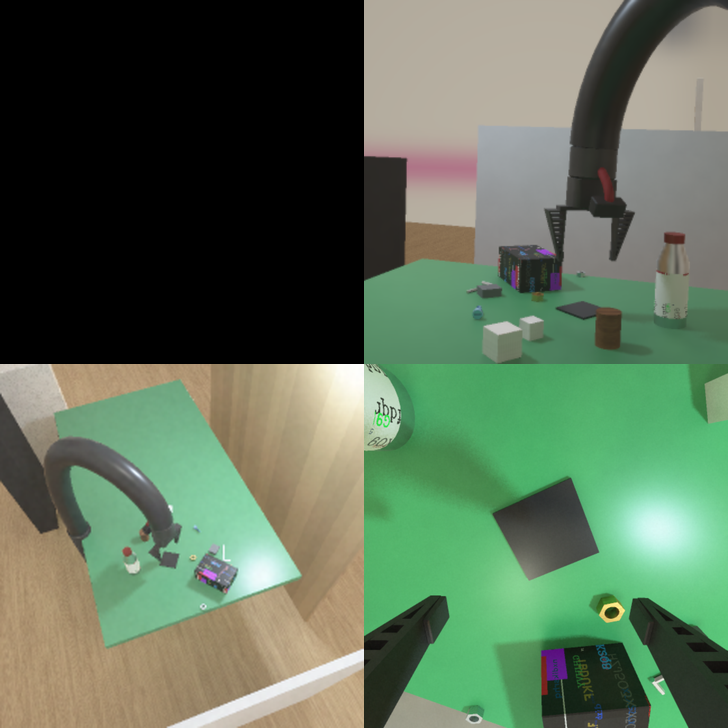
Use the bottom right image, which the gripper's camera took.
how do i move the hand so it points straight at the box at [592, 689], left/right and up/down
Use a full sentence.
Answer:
Pointing the fingers straight at the box at [592, 689] calls for a shift of 39 mm right and 105 mm down.
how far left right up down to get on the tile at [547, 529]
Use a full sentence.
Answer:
To face the tile at [547, 529] head-on, the hand should translate 5 mm right and 13 mm up.
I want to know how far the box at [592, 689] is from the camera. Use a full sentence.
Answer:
Relative to the camera, the box at [592, 689] sits at a depth of 169 mm.
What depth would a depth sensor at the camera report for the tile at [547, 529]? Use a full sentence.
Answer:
The range from the camera to the tile at [547, 529] is 160 mm.
